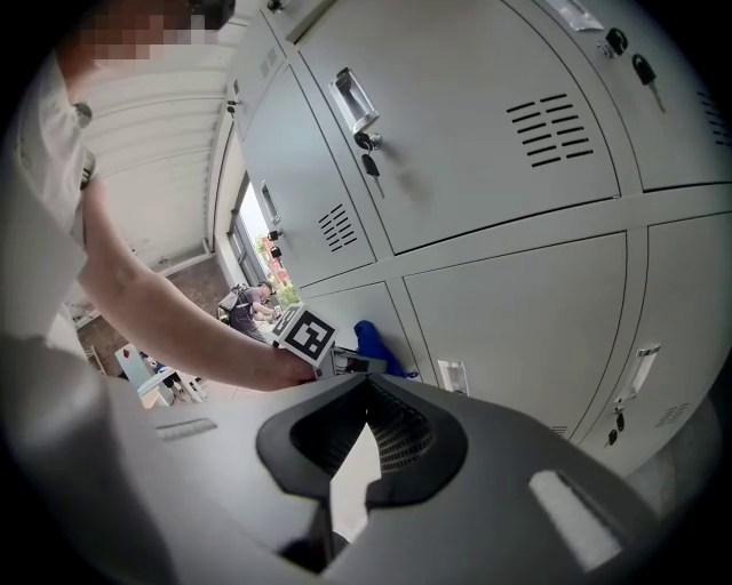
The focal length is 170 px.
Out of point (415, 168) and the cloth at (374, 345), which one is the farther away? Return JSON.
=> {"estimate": "cloth at (374, 345)"}
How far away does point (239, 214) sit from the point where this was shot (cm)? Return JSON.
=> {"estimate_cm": 245.6}
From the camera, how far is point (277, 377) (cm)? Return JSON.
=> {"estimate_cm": 20.5}
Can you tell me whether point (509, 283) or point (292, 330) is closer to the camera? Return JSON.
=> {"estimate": "point (509, 283)"}
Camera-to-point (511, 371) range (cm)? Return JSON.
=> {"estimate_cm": 18.3}
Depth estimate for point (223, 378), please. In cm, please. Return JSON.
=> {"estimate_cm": 17.7}
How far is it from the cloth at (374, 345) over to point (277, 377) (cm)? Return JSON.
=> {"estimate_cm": 16.6}
